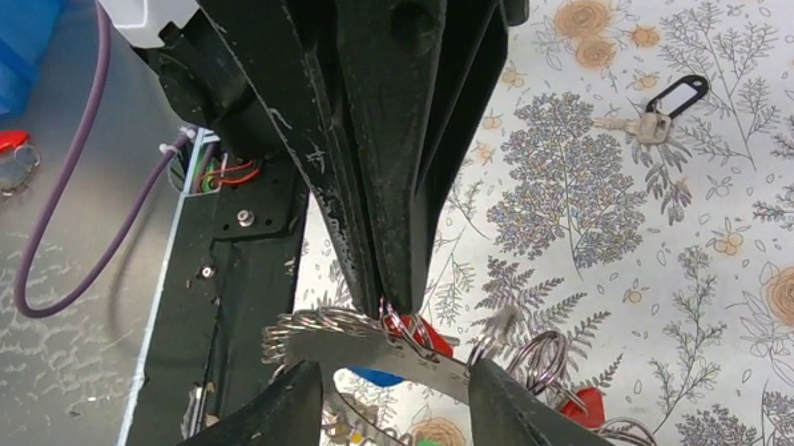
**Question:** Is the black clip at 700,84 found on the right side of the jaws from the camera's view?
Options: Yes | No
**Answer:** Yes

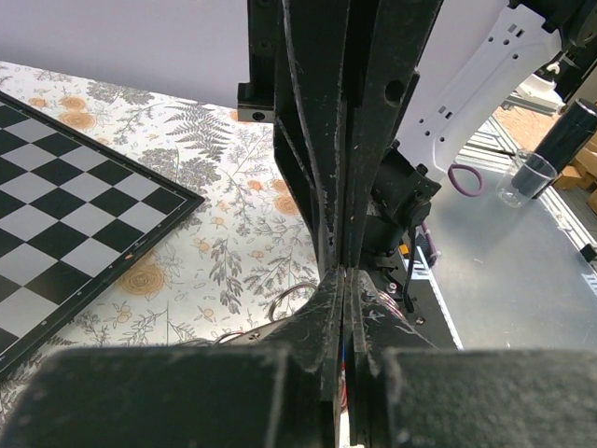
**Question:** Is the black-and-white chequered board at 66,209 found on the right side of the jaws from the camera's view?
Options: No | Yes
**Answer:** No

